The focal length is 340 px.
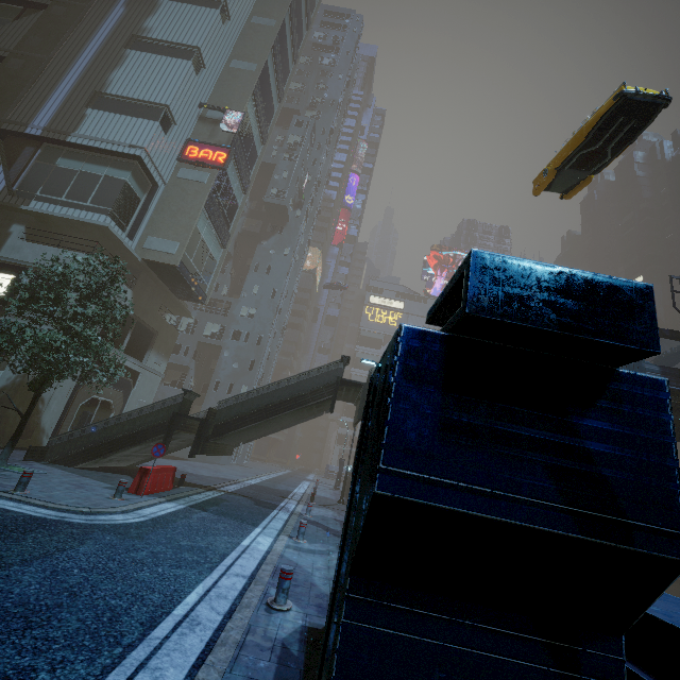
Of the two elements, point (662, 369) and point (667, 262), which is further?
point (667, 262)

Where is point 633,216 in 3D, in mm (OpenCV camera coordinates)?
(64697, -27259, 74875)

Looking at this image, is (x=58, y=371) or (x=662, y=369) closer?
(x=58, y=371)

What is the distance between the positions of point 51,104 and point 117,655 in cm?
3049

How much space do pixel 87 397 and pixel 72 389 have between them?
1.46 m

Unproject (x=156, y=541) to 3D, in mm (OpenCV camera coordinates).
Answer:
(-4270, 4691, 7922)

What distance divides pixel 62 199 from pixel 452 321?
26.3 metres

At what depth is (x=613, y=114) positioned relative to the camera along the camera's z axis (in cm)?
1047

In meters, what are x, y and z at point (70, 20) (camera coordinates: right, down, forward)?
(-19.50, -23.11, 24.61)

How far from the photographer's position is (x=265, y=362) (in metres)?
40.4

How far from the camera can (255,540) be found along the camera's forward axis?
982 centimetres

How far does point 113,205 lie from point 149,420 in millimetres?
13557

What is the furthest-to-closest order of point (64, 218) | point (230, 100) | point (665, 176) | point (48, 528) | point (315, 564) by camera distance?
point (665, 176)
point (230, 100)
point (64, 218)
point (315, 564)
point (48, 528)

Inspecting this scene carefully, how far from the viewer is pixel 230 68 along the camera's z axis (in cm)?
2798

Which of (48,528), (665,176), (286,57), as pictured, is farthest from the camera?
(665,176)

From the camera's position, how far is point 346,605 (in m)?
2.10

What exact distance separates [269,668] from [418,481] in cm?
427

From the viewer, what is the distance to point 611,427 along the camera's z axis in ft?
6.72

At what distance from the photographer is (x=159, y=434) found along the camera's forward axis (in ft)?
49.2

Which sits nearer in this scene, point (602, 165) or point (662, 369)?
point (602, 165)

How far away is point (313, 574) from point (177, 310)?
26620 millimetres

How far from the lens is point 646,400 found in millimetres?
2113

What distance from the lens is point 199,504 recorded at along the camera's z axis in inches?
513
